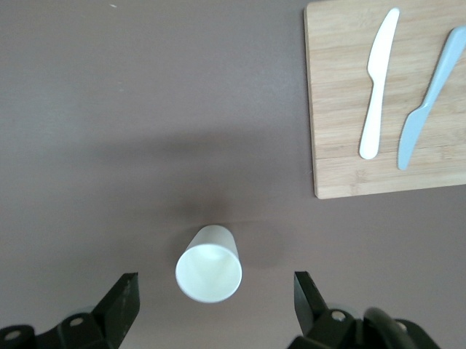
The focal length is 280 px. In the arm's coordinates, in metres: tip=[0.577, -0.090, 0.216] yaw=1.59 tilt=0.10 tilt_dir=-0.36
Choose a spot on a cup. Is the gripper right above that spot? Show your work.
Cup: at (209, 272)
Spot straight below the gripper: (231, 183)
Gap right in the picture ≈ -0.030 m
Gap up in the picture ≈ -0.114 m
Picture right, in the arm's axes = (cos(yaw), sin(yaw)) = (cos(1.59), sin(1.59)) = (-0.019, 1.000)
Picture up, in the arm's axes = (-sin(yaw), cos(yaw)) = (-1.000, -0.019)
Move = gap right * picture right + gap up * picture up = -0.030 * (-0.019, 1.000) + (-0.114) * (-1.000, -0.019) = (0.115, -0.028) m
Goal = tip + move = (0.577, -0.090) + (0.115, -0.028) = (0.692, -0.118) m
Length of the move = sqrt(0.115^2 + (-0.028)^2) = 0.118 m
Lined up (within 0.02 m)? 0.118 >= 0.02, so no
